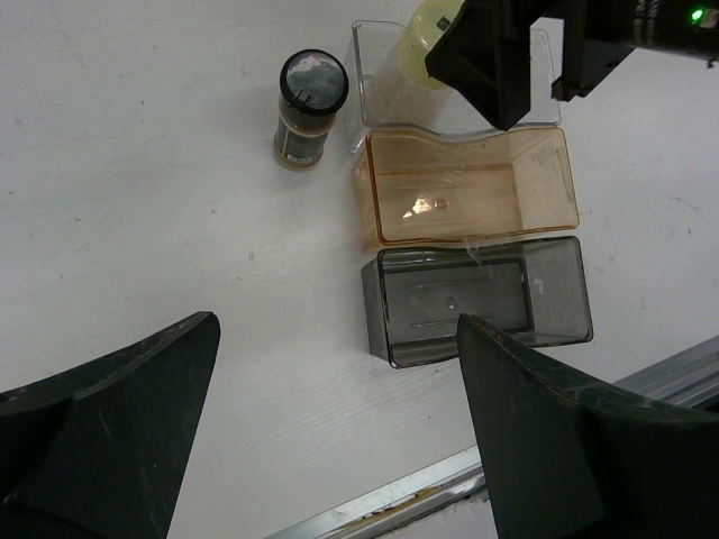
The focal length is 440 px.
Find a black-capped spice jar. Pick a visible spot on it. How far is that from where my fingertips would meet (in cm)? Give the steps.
Where the fingertips would meet: pixel (335, 323), depth ≈ 14.9 cm
Black-capped spice jar: pixel (312, 78), depth ≈ 25.7 cm
Forward = object depth − fingertip depth = 25.7 − 14.9 = 10.8 cm
Right of the fingertips ≈ -1.7 cm
Down from the fingertips ≈ -13.1 cm
Total distance = √(forward² + right² + down²) = √(10.8² + (-1.7)² + (-13.1)²) = 17.1 cm
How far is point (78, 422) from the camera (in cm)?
7.6
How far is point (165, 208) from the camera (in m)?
0.331
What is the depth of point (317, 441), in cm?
33.8
